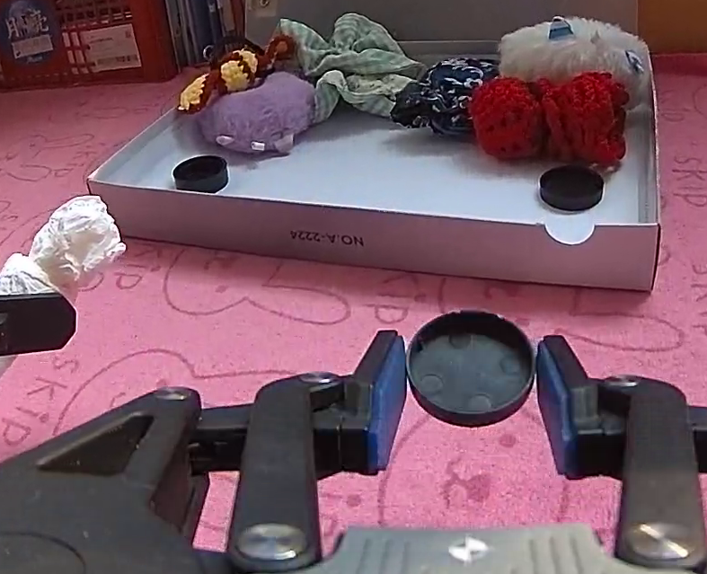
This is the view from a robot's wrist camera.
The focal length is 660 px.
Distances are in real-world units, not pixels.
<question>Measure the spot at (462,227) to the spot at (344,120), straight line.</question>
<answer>That's roughly 0.197 m.</answer>
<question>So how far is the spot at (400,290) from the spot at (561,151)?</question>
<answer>I'd say 0.130 m.</answer>
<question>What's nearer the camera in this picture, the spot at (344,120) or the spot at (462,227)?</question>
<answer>That would be the spot at (462,227).</answer>
